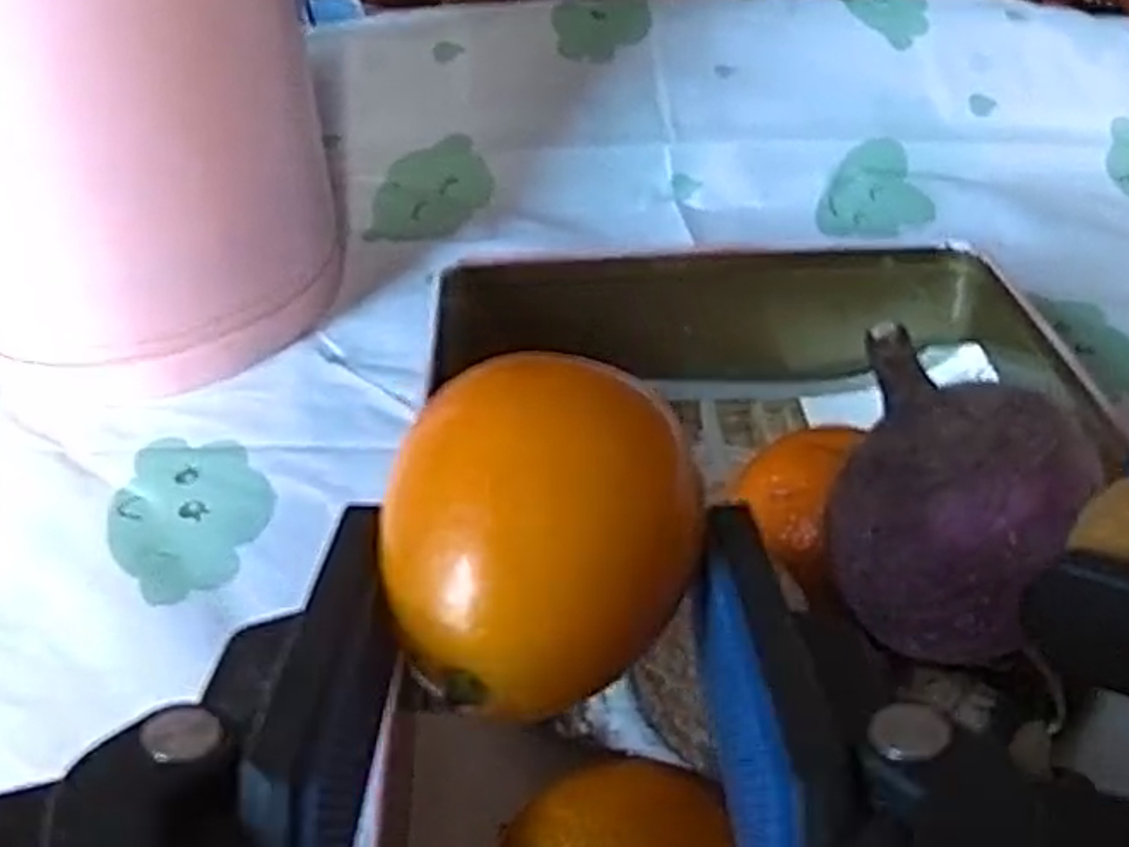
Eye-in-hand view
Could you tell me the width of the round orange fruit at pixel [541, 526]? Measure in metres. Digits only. 0.033
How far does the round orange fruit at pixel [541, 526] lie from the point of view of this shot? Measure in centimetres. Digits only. 9.8
